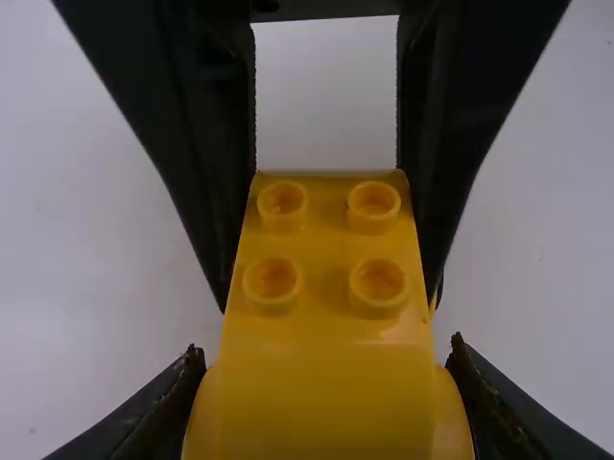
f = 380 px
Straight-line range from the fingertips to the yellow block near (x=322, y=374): 40 mm.
